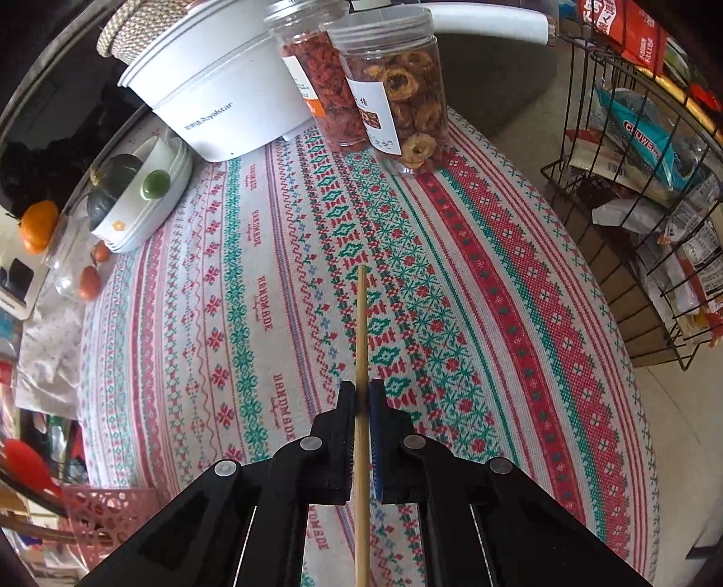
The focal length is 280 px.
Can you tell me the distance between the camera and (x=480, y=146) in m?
0.175

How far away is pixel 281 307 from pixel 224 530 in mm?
148

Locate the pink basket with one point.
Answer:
(106, 514)

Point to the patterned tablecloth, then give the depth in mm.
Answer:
[271,271], 189 mm

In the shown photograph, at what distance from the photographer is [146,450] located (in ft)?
0.576

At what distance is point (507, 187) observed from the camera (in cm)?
15.8

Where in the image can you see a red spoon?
(27, 465)

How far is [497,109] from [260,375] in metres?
0.696

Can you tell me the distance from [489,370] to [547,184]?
0.296 m

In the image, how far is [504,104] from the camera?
456 mm

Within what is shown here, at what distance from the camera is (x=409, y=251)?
0.540ft

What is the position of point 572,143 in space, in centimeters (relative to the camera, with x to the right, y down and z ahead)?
(24.0, -20.0, 20.3)

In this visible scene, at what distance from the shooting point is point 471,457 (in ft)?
0.387

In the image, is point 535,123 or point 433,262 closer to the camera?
point 433,262

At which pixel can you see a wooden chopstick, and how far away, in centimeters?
[361,325], 13.9 centimeters

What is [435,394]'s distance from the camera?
134 millimetres

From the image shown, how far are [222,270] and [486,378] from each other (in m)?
0.205

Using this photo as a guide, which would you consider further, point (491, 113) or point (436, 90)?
point (491, 113)

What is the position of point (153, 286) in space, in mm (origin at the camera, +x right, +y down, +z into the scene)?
(-222, -33, 233)

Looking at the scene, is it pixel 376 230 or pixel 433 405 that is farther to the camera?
pixel 376 230

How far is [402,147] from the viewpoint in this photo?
157 millimetres
